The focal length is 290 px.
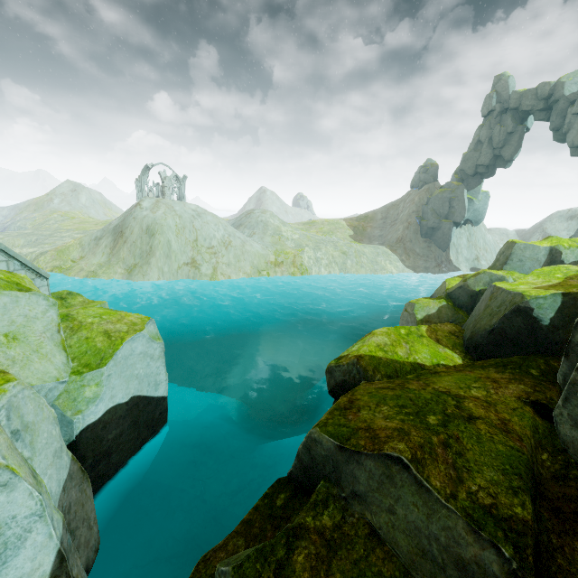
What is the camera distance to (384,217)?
58.8 metres

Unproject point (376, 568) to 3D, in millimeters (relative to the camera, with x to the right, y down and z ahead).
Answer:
(1295, 4152, 4293)

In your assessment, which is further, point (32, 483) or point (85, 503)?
point (85, 503)

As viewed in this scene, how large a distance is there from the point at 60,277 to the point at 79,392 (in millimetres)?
30634

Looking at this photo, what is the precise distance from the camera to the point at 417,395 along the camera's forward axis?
6.45 meters

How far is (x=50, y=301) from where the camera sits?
852 centimetres

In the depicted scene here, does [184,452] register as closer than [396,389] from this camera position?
No

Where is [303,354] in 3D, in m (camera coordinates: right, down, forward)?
(1.58, 6.95, 30.69)

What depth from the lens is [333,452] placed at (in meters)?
5.41

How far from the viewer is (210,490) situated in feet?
37.3

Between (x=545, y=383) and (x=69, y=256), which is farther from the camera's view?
(x=69, y=256)

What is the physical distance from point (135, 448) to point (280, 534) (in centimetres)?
724

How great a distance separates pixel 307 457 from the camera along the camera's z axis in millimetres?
6219

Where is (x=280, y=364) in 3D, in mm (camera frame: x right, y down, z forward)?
(-843, 7412, 28406)

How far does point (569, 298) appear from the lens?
29.6ft

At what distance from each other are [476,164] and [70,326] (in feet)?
194

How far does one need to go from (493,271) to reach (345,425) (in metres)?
13.4

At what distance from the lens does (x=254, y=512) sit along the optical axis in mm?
6969

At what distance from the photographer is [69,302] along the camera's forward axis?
12.0 meters

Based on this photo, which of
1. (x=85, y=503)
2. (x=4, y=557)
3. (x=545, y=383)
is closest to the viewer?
(x=4, y=557)

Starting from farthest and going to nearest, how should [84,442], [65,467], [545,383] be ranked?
1. [84,442]
2. [545,383]
3. [65,467]

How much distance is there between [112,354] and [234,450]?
770 centimetres

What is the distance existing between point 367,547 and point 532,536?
7.37ft
